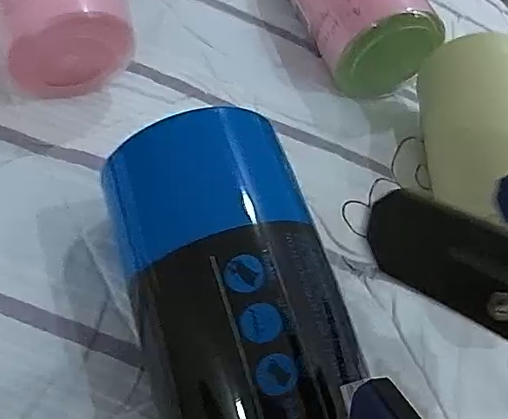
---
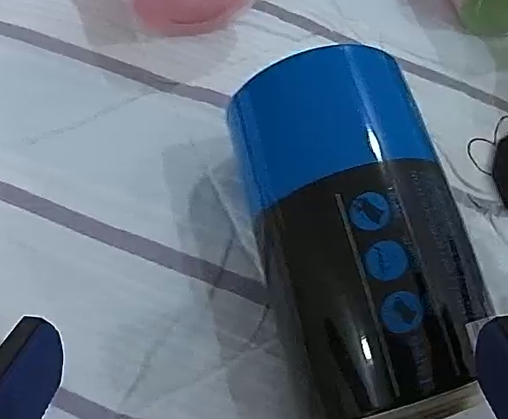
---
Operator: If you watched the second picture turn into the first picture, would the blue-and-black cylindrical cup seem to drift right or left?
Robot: Left.
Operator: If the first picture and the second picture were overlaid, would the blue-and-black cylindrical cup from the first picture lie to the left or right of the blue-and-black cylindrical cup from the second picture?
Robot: Left.
